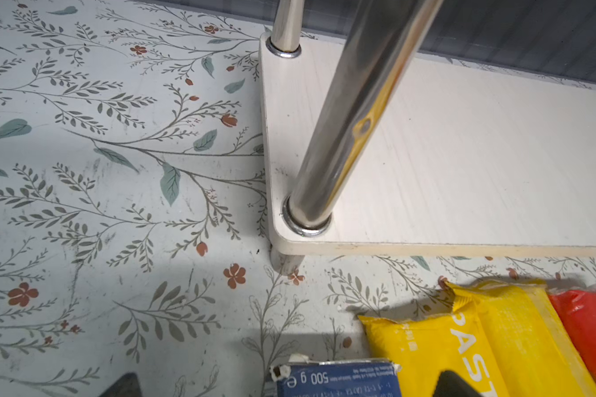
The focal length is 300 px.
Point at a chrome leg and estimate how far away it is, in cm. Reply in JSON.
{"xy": [398, 9], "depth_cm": 8.1}
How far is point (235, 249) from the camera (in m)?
0.23
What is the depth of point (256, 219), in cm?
24.3
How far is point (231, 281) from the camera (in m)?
0.21
